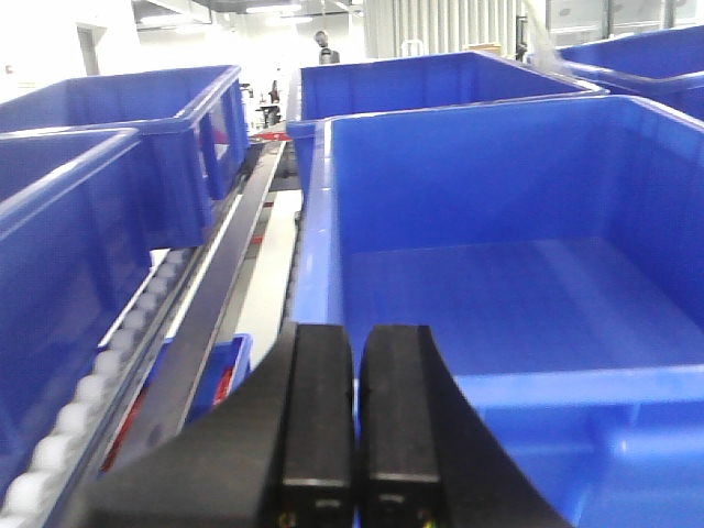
the spot at x=683, y=158 to the blue crate at x=495, y=220 straight line: 19.3 centimeters
the spot at x=539, y=320 to the spot at x=153, y=262 straight line: 43.1 centimeters
the spot at x=431, y=73 to the spot at x=490, y=285 straight line: 59.2 centimeters
the spot at x=556, y=441 to the spot at x=384, y=259 straight line: 41.8 centimeters
